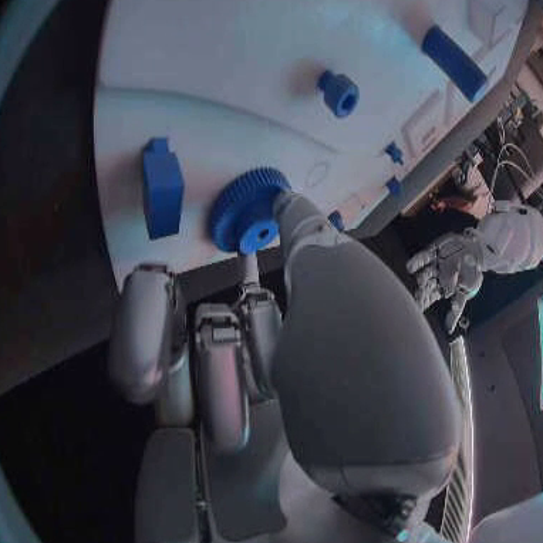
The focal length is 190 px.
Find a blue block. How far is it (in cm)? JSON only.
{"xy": [162, 186], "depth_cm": 4.9}
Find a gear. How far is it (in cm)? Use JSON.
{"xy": [249, 209], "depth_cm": 11.0}
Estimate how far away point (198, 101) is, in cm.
5.3
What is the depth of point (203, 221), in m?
0.112
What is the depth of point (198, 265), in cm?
14.7
